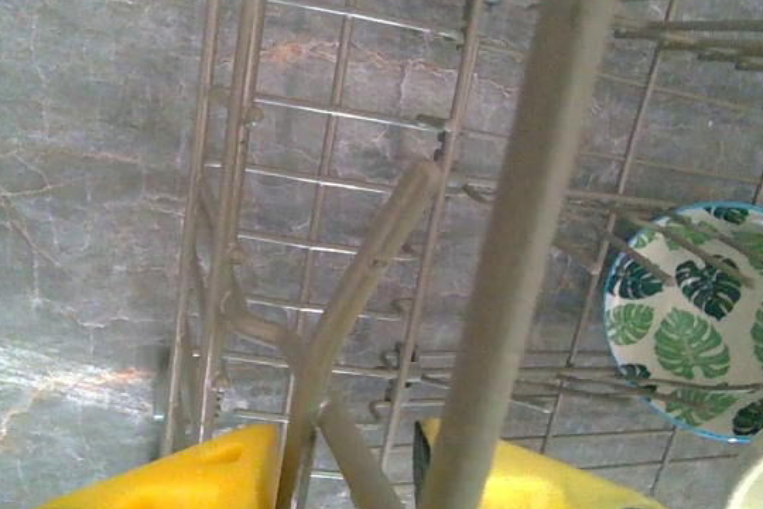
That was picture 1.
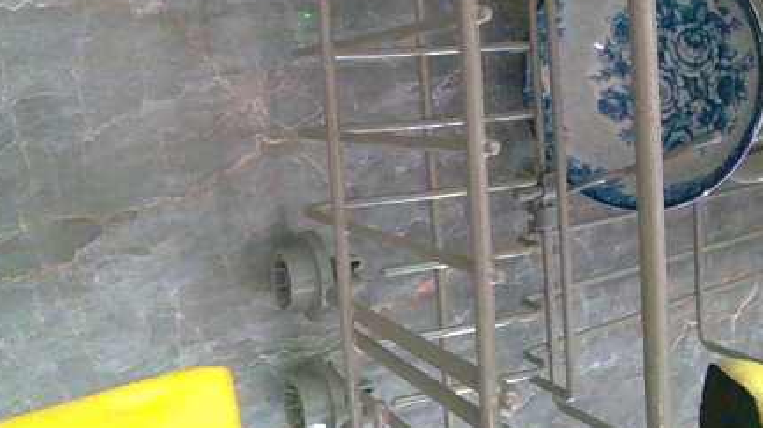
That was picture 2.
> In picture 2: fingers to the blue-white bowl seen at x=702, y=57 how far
around 9.5 in
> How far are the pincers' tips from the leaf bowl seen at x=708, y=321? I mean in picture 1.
around 11.9 in
